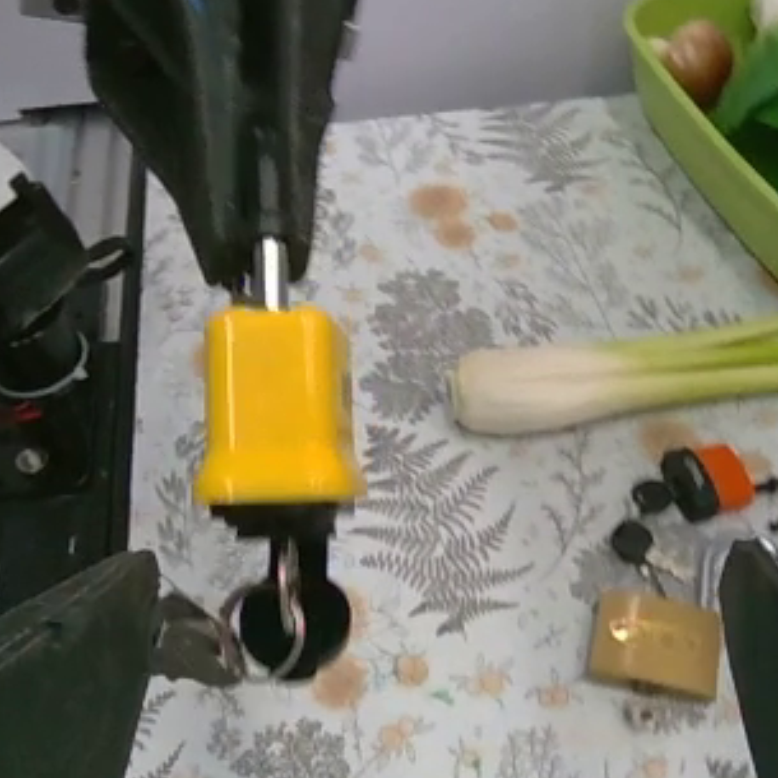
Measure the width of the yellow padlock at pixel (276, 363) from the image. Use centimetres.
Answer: 2.5 centimeters
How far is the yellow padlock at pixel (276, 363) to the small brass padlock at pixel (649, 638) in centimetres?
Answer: 40.0 centimeters
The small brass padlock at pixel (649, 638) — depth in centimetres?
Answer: 53.0 centimeters
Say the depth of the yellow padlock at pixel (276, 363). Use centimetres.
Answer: 17.1 centimeters
